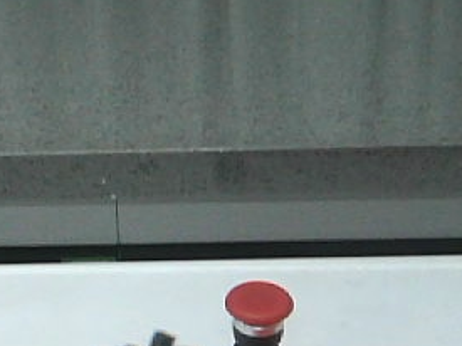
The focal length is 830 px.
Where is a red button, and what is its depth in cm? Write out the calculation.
Location: (252, 301)
Opposite edges: (225, 303), (293, 303)
Apparent span = 293 - 225 = 68 px
Real span ≈ 3.8 cm
Distance from the camera = focal length · real span / apparent span = 830 · 3.8 / 68 = 46.4 cm
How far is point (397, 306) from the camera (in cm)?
57.6
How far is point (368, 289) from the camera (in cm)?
59.4
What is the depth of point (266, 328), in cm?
46.0
